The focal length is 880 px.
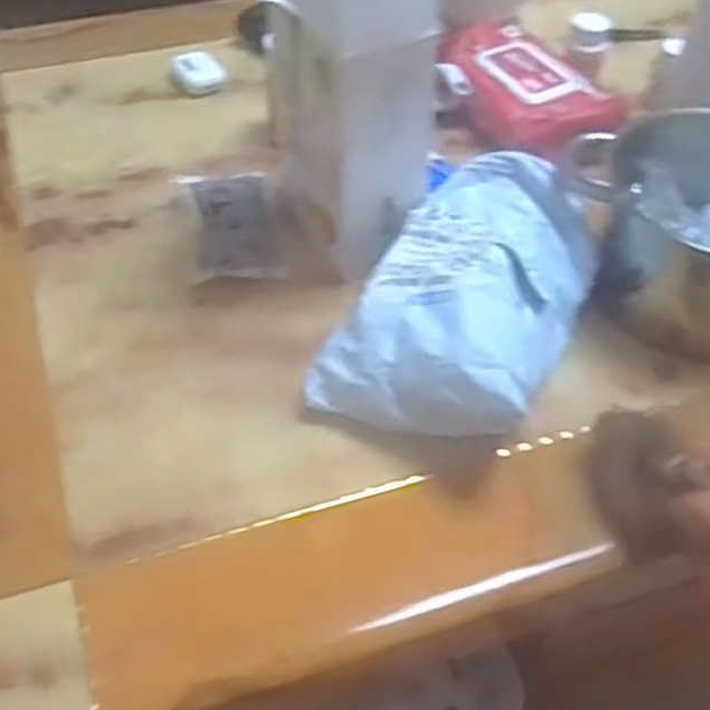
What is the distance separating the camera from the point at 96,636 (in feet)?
1.65

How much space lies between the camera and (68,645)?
0.51 m

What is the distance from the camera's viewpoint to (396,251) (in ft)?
2.14

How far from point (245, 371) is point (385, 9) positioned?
0.27m

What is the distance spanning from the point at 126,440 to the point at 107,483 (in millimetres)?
35

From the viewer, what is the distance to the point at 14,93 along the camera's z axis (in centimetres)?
87.6

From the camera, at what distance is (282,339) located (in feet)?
2.17

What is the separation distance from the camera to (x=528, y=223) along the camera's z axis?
651mm

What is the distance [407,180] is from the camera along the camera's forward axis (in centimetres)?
67.0

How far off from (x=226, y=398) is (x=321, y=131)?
0.20 meters

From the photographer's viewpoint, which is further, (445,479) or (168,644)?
(445,479)

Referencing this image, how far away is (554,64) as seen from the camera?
837mm

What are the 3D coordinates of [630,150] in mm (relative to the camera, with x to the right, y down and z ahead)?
(216, -160, 691)

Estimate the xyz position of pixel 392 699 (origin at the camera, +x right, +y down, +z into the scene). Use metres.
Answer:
(0.033, 0.306, 0.790)

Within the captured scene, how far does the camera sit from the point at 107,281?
69.9 cm

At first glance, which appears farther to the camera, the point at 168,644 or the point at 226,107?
the point at 226,107

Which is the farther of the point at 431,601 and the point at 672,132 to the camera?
the point at 672,132

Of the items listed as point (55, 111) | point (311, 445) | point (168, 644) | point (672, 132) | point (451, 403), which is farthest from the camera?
point (55, 111)

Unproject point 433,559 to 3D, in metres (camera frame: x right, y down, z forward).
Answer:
(0.049, 0.127, 0.549)

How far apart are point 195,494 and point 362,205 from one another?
25.0cm

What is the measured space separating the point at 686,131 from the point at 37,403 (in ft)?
1.75

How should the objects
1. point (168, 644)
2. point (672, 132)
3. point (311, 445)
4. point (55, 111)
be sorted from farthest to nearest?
1. point (55, 111)
2. point (672, 132)
3. point (311, 445)
4. point (168, 644)

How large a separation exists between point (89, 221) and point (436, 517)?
400 mm
